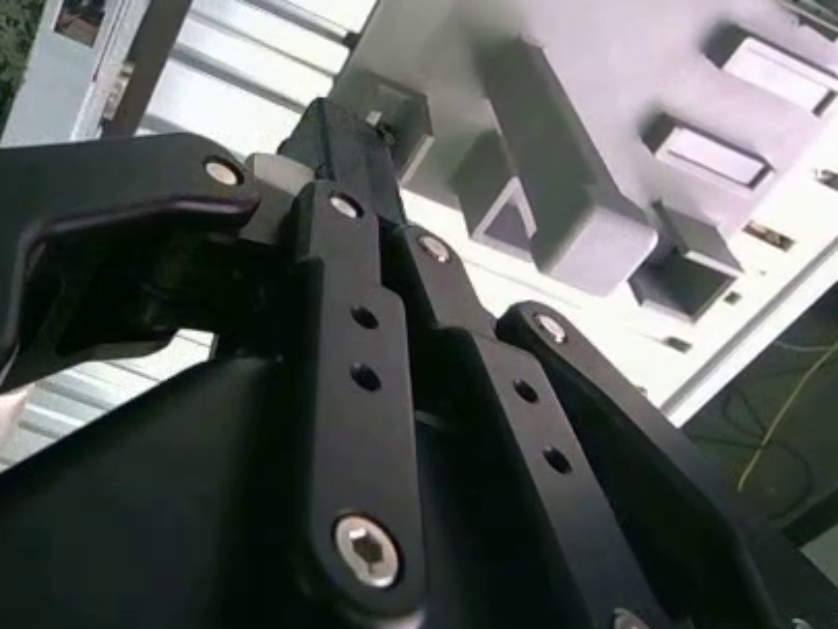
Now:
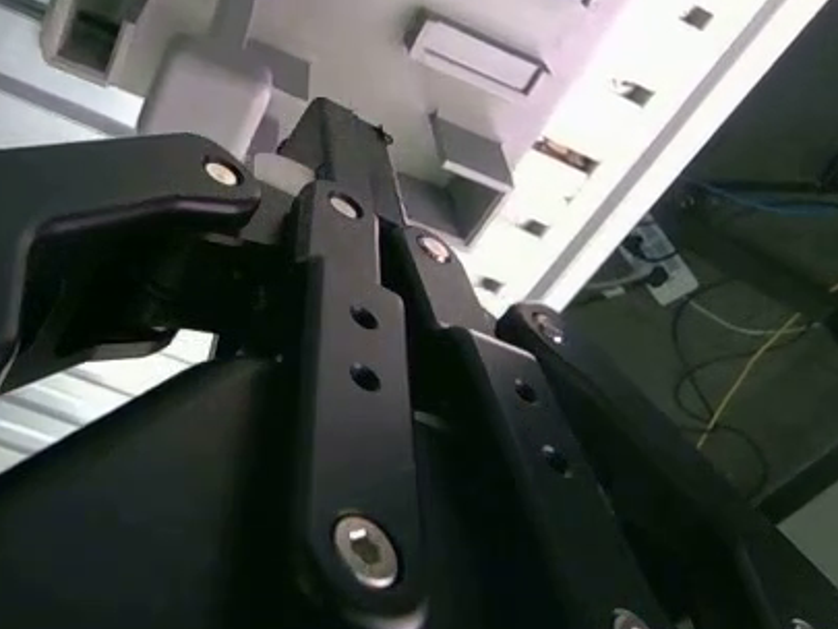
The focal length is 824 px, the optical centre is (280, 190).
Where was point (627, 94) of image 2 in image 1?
[826, 181]
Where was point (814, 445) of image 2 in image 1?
out of view
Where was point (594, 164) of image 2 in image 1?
[790, 242]
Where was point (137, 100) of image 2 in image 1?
hidden
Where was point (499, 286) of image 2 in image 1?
[690, 347]
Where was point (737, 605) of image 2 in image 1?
on the gripper
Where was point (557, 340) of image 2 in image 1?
on the gripper
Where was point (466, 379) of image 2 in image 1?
on the gripper
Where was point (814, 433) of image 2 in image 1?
out of view
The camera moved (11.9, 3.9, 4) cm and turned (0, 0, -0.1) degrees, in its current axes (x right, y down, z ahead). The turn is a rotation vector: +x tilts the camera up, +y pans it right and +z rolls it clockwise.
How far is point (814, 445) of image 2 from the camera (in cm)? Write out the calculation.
Match in image 1: out of view, so can't triangulate
Depth ≈ 165.6 cm
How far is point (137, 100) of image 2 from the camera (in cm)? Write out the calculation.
Match in image 1: hidden, so can't triangulate
Depth ≈ 37.1 cm
